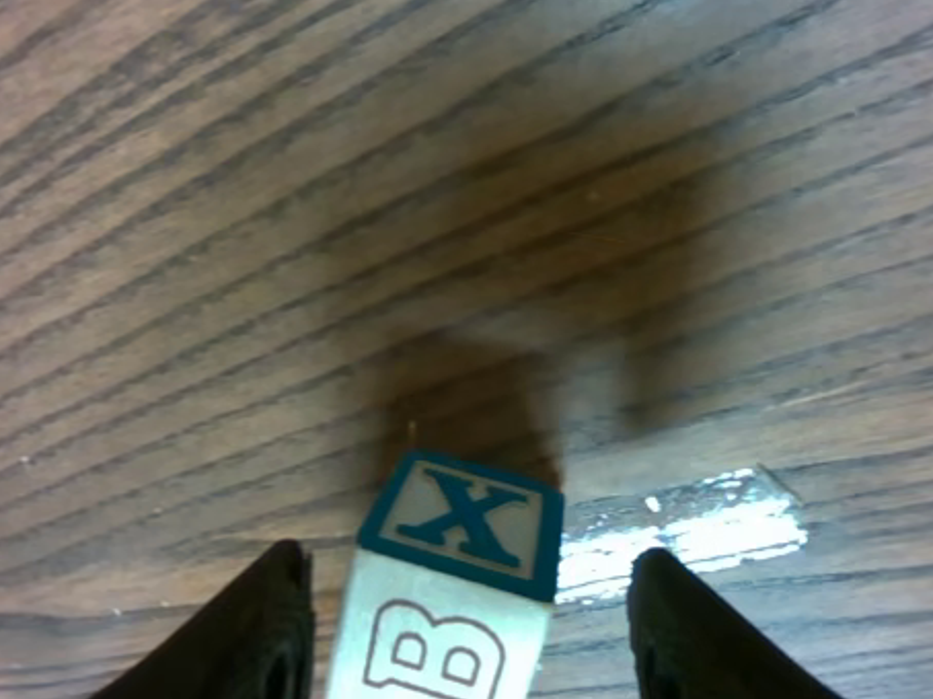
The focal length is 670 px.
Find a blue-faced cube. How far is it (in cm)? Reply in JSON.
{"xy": [449, 595], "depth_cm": 9.0}
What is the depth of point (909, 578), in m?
0.114
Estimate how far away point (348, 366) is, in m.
0.118
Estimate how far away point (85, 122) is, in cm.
11.1
